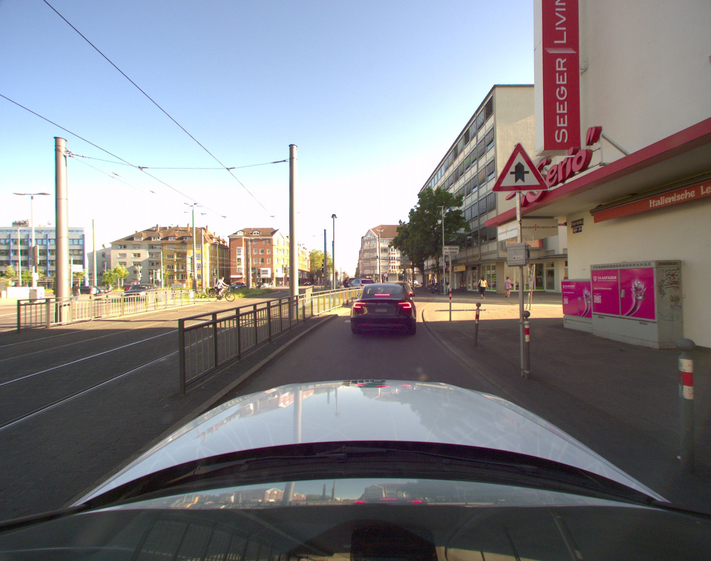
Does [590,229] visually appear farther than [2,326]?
No

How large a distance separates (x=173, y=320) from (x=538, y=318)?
13.4m

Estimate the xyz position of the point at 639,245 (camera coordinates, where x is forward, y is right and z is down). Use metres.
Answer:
(5.96, 6.25, -0.74)

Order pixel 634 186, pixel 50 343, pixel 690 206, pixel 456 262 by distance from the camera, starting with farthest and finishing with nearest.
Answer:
1. pixel 456 262
2. pixel 50 343
3. pixel 634 186
4. pixel 690 206

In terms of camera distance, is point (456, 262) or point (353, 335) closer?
point (353, 335)

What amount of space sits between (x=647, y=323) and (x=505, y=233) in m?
4.34

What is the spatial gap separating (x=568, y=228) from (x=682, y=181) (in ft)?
10.3

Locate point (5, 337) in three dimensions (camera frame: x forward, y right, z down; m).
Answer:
(7.16, -9.56, 1.55)

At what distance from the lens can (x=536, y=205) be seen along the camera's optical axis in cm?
776

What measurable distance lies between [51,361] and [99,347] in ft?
3.50

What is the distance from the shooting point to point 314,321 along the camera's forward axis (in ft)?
30.5

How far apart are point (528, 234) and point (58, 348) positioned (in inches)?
484

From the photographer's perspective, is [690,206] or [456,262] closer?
[690,206]

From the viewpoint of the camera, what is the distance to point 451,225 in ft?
90.7

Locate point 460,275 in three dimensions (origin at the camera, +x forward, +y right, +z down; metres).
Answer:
(36.01, 13.58, -0.39)

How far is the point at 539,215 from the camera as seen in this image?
8050mm

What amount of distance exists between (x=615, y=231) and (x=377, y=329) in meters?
6.31

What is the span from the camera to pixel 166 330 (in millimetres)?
7995

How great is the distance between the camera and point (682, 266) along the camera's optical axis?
5164mm

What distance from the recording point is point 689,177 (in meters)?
5.05

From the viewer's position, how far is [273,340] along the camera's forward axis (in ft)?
20.8

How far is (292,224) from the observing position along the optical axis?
32.5 ft

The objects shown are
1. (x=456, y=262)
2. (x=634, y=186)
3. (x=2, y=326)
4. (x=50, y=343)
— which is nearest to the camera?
(x=634, y=186)
